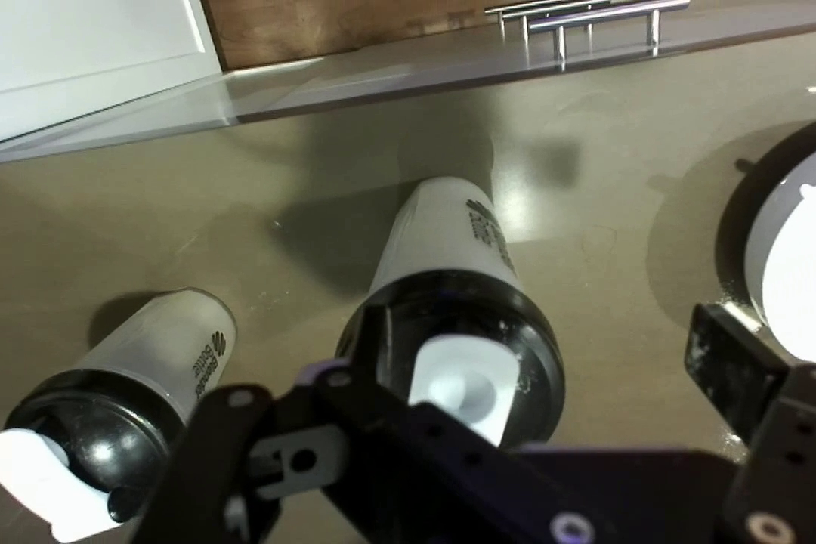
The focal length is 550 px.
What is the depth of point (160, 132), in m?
0.393
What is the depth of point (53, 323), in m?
0.448
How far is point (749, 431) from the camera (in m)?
0.131
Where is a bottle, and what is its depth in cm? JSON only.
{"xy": [77, 454], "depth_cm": 29.1}
